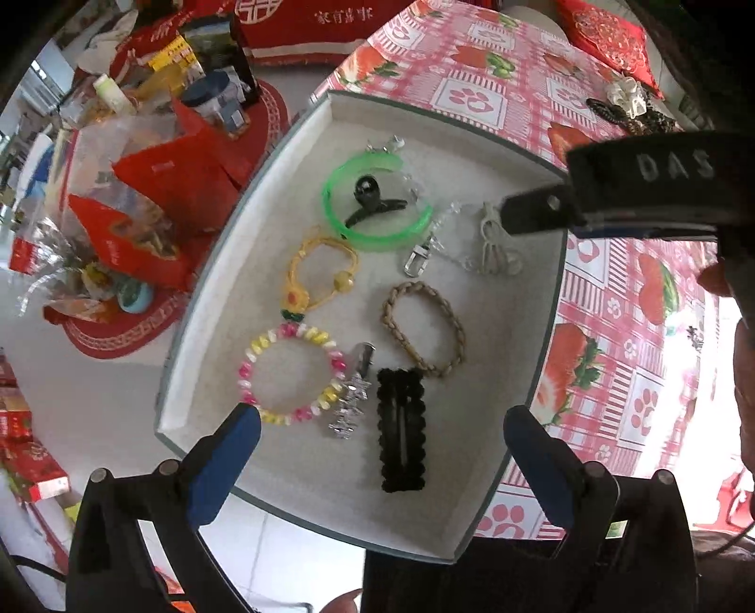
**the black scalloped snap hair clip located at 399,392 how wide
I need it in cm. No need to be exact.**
That'd be about 3 centimeters.

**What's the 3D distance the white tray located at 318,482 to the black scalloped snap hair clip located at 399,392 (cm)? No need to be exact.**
Around 8 centimeters, point to point.

